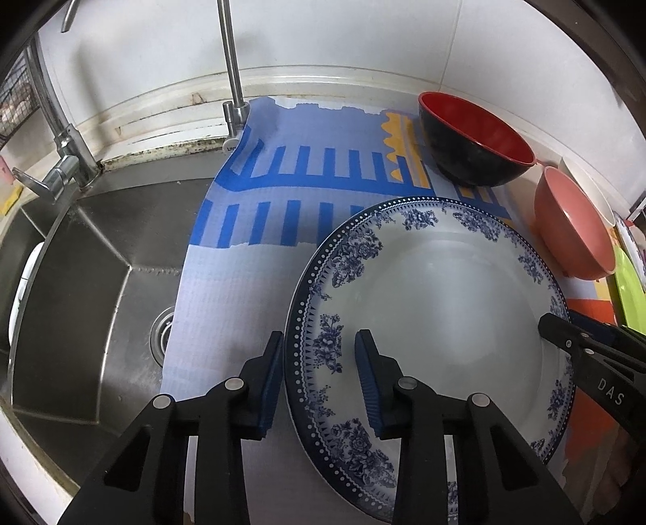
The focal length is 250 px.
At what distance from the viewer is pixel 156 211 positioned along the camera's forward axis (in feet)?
0.798

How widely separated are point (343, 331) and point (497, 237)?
0.445 ft

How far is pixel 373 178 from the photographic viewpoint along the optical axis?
18.5 centimetres

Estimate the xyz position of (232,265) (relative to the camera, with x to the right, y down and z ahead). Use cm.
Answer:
(-5.4, -0.6, 14.7)

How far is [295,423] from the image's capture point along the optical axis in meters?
0.090

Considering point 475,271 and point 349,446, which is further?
point 475,271

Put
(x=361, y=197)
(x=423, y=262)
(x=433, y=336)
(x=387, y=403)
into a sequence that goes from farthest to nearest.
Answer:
(x=361, y=197), (x=423, y=262), (x=433, y=336), (x=387, y=403)

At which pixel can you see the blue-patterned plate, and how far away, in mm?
(436, 323), 127 mm

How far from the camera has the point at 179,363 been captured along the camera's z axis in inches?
4.72

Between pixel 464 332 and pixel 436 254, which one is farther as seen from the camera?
pixel 436 254

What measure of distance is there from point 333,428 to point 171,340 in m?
0.107

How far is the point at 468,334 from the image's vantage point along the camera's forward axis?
12.4cm

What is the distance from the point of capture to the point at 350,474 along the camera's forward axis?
7.9 cm

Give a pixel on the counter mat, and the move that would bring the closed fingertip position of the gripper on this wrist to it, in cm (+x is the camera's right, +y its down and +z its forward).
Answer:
[242,283], offset (-4.5, -3.0, 1.1)

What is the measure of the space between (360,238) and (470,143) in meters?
0.105

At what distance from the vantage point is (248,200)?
17.3cm

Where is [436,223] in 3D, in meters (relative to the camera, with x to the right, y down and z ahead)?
(0.078, -0.035, 0.152)

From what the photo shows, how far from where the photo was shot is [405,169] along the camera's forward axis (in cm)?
19.4

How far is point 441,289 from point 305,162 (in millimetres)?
144
